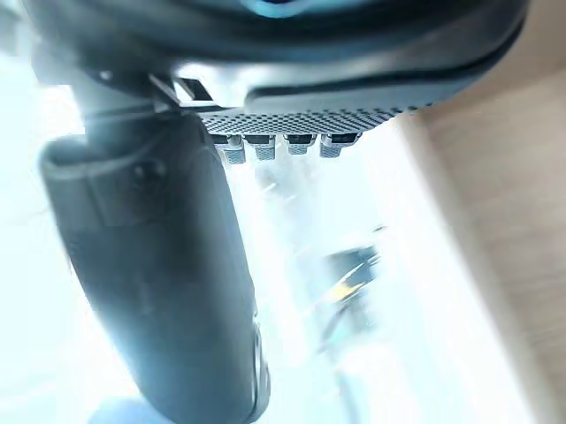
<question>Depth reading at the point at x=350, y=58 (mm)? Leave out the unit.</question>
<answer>47</answer>
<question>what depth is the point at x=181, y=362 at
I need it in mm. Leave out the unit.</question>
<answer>72</answer>
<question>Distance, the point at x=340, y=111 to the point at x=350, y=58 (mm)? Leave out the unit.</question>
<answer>19</answer>
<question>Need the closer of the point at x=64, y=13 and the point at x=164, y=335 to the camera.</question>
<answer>point at x=64, y=13</answer>
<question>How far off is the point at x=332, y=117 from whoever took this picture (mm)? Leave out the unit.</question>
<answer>71</answer>
